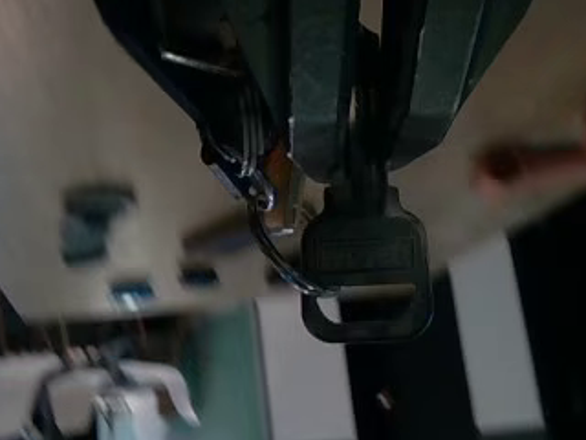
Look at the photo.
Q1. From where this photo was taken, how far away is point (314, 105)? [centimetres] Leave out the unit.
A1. 8.4

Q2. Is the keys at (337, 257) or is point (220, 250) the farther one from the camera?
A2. point (220, 250)

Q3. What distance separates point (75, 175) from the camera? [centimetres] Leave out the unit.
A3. 59.7

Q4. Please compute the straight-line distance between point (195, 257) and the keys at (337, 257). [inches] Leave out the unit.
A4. 32.3

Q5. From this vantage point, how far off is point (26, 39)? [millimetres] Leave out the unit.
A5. 387

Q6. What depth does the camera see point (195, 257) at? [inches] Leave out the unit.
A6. 36.1

